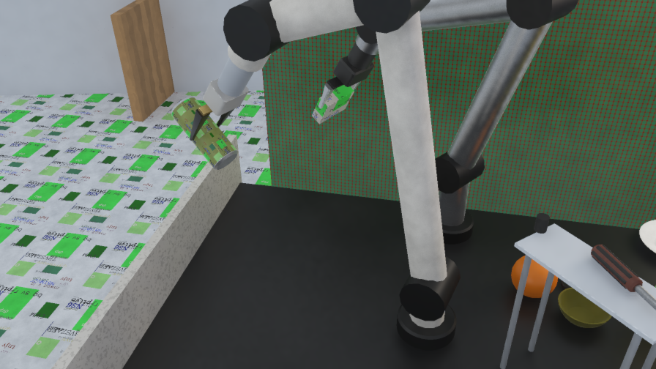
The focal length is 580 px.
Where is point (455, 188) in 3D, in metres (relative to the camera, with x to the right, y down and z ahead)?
(0.252, 0.008, 1.143)

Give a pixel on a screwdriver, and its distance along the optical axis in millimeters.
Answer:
(621,272), 749 millimeters

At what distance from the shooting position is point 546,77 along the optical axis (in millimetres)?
1408

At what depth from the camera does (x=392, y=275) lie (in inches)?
45.22

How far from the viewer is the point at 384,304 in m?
1.082

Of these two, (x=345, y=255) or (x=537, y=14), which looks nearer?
(x=537, y=14)

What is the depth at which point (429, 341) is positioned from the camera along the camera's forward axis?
0.975 m

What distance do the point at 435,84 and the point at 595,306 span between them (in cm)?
67.5

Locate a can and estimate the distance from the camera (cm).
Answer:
[206,135], 101.7 cm

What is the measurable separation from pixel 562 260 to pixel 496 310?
0.299 m

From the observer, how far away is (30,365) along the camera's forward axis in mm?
1807

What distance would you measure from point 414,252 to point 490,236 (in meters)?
0.395

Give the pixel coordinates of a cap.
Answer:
[541, 222]

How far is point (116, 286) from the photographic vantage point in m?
0.950

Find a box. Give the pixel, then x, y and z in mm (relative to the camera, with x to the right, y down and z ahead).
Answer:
(333, 104), at (13, -187, 1349)

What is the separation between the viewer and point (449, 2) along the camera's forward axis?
1.014 meters

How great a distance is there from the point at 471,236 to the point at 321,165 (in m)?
0.584

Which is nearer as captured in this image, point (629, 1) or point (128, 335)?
point (128, 335)

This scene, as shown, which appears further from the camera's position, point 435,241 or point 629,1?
point 629,1

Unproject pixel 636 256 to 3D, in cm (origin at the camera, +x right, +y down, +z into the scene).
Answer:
(63.4, 14.8, 118.6)

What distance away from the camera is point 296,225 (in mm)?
1289
